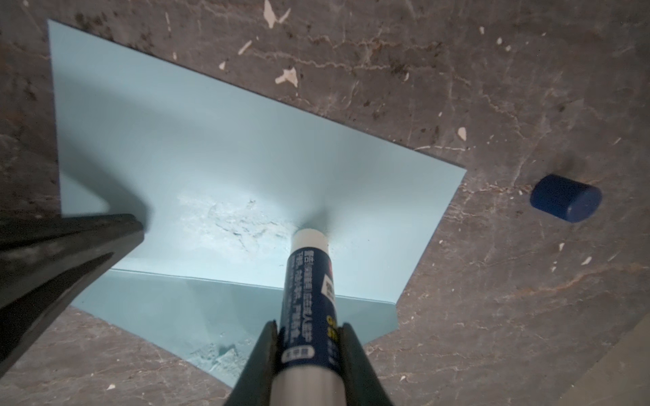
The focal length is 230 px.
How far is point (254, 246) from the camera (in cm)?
14.3
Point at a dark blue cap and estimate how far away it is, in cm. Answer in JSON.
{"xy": [569, 199], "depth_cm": 15.2}
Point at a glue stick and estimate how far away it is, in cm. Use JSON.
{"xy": [308, 382], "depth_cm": 6.3}
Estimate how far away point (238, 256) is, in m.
0.144
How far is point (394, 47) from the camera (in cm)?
11.7
